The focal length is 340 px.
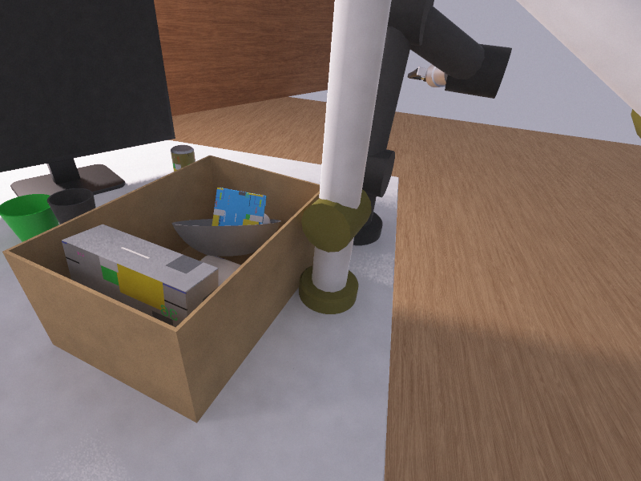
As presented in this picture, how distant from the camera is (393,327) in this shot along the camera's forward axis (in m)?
1.47

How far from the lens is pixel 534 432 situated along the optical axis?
1.15 m

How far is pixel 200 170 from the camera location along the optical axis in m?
0.68

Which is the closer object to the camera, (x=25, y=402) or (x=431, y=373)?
(x=25, y=402)

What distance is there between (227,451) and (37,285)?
304 millimetres

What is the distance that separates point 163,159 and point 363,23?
34.78 inches

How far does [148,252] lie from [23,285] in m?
0.16

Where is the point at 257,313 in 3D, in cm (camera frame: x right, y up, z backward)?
(-9.2, -10.6, -50.5)

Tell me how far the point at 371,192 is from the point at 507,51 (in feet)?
1.30

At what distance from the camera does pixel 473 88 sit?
74.3cm

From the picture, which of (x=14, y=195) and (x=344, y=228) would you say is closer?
(x=344, y=228)

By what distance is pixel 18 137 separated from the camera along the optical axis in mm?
769

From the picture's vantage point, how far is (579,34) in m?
0.25

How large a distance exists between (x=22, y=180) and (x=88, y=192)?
36.1cm

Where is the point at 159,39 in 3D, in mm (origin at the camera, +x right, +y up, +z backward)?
(-417, 518, -889)

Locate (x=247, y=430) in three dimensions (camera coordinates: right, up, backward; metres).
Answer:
(-0.091, -0.236, -0.428)

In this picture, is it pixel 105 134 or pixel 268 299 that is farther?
pixel 105 134

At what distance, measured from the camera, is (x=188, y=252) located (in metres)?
0.70

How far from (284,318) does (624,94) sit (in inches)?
19.58

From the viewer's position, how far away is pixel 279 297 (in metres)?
0.57

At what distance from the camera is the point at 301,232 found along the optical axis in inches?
22.68

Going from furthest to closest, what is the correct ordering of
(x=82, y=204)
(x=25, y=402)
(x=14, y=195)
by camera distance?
1. (x=14, y=195)
2. (x=82, y=204)
3. (x=25, y=402)

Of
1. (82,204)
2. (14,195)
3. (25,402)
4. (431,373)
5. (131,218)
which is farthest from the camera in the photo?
(431,373)
